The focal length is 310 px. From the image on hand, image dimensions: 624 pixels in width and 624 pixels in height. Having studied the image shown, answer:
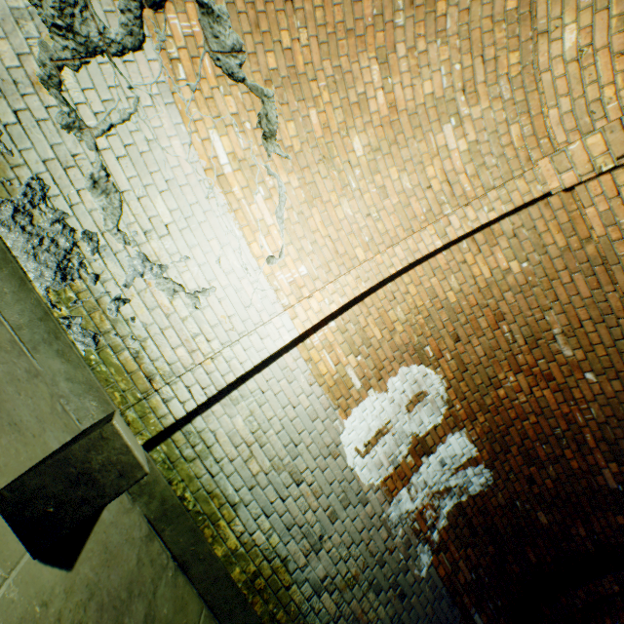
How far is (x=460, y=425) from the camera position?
3.96 m

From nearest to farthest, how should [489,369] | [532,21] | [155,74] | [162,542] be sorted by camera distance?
[162,542] → [155,74] → [532,21] → [489,369]

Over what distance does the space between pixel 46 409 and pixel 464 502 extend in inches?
176

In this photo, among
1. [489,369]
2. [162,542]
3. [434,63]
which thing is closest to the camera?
[162,542]

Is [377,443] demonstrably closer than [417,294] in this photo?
Yes

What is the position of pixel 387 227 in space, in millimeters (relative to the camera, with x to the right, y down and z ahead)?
(891, -995, 3680)

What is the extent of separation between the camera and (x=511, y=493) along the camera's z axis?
410cm

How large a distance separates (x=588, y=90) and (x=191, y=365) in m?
4.08

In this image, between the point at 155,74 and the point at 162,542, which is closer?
the point at 162,542

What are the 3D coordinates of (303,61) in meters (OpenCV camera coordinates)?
(-0.08, -2.51, 3.14)

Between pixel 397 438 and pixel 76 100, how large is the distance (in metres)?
4.29

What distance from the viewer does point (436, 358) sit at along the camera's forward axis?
12.7ft

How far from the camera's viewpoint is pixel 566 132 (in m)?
2.82

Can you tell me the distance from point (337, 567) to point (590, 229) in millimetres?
4174

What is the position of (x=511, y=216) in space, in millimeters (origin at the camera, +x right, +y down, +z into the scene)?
(2178, -1038, 3408)

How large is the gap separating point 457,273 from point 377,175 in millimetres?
1484

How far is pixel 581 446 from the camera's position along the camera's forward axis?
3895mm

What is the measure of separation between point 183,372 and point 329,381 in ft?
4.85

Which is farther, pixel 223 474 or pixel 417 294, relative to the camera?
pixel 417 294

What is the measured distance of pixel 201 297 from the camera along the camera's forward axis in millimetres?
2832

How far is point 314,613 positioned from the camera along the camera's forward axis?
9.37ft

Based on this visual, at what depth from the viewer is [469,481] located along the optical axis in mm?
3982

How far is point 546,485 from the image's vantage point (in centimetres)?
409
